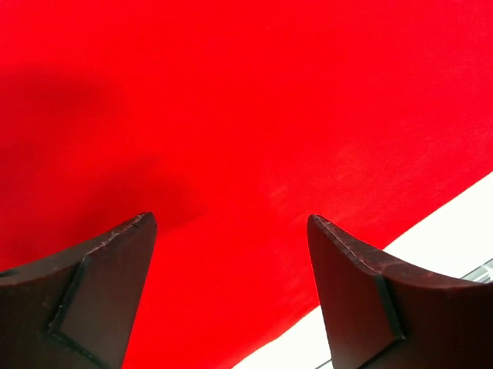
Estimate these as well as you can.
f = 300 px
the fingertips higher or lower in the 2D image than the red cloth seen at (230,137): Lower.
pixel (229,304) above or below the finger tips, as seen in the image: Below.
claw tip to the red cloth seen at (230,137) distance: 5.6cm.
